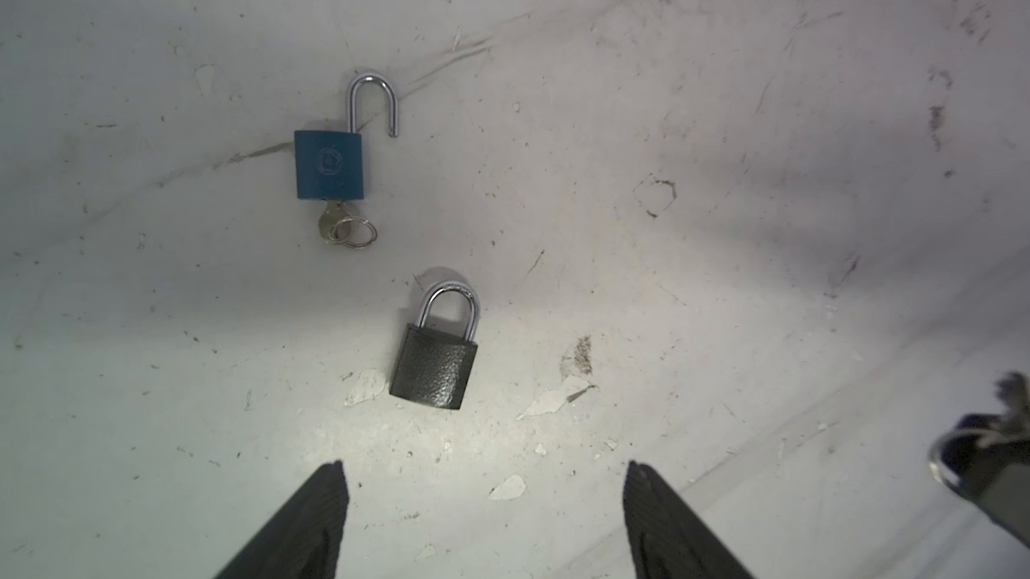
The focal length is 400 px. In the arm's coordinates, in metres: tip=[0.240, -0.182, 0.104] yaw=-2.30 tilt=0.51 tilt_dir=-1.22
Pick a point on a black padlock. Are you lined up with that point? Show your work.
Black padlock: at (438, 355)
Going straight down, the gripper lands at: (439, 388)
Gap right in the picture ≈ -0.001 m
Gap up in the picture ≈ 0.013 m
Picture right, in the arm's axes = (cos(yaw), sin(yaw)) = (cos(-2.30), sin(-2.30)) = (-0.666, -0.746)
Picture up, in the arm's axes = (-sin(yaw), cos(yaw)) = (0.746, -0.666)
Move = gap right × picture right + gap up × picture up = -0.001 × (-0.666, -0.746) + 0.013 × (0.746, -0.666) = (0.010, -0.008) m
New position = tip + move = (0.240, -0.182) + (0.010, -0.008) = (0.250, -0.190) m
Distance to move = √(0.010² + (-0.008)²) = 0.013 m
Lined up (within 0.02 m)? 0.013 < 0.02, so yes
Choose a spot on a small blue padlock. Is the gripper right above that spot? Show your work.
Small blue padlock: at (329, 152)
Going straight down, the gripper lands at: (439, 388)
Gap right in the picture ≈ -0.042 m
Gap up in the picture ≈ 0.090 m
Picture right, in the arm's axes = (cos(yaw), sin(yaw)) = (cos(-2.30), sin(-2.30)) = (-0.666, -0.746)
Picture up, in the arm's axes = (-sin(yaw), cos(yaw)) = (0.746, -0.666)
Move = gap right × picture right + gap up × picture up = -0.042 × (-0.666, -0.746) + 0.090 × (0.746, -0.666) = (0.095, -0.029) m
New position = tip + move = (0.240, -0.182) + (0.095, -0.029) = (0.335, -0.211) m
Distance to move = √(0.095² + (-0.029)²) = 0.099 m
Lined up (within 0.02 m)? 0.099 ≥ 0.02, so no
